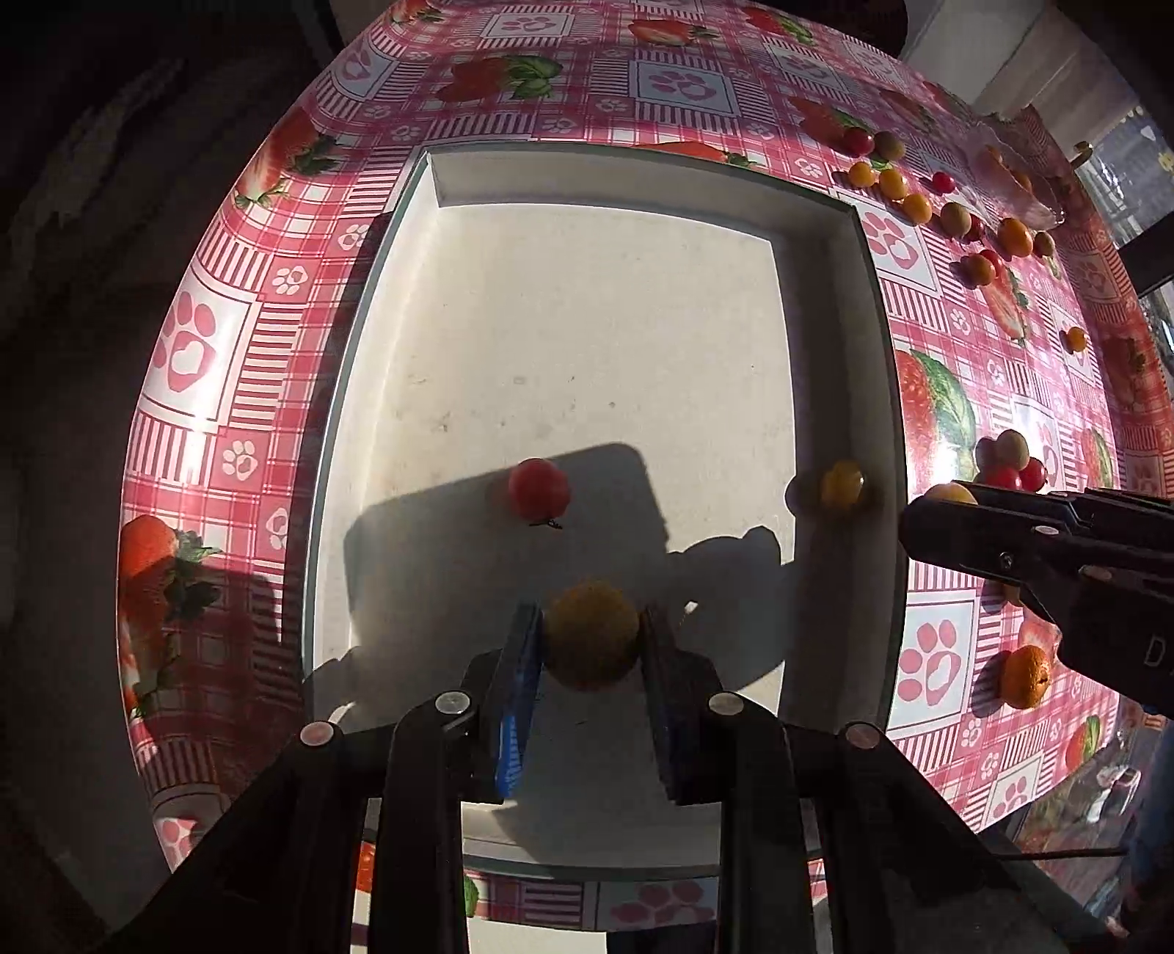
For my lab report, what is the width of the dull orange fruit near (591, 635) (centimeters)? 2.4 cm
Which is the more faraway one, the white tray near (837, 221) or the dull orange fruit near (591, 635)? the white tray
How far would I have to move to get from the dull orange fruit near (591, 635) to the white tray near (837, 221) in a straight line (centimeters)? 22.4 cm
